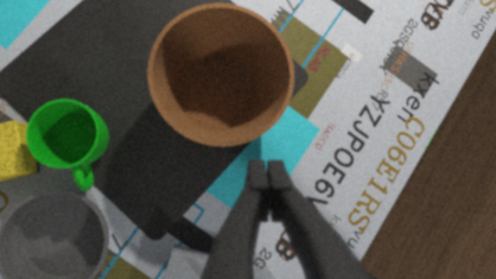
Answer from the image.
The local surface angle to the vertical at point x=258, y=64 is 14°.
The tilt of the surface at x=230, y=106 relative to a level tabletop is 0°.
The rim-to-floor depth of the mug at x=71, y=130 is 6 cm.
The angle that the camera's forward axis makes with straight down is 9°.
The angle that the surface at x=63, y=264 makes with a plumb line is 90°.
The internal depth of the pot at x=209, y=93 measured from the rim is 10 cm.
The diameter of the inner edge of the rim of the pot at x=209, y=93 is 14 cm.
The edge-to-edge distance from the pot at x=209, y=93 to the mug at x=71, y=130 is 7 cm.
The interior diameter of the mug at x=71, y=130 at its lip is 7 cm.
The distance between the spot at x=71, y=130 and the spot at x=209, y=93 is 17 cm.
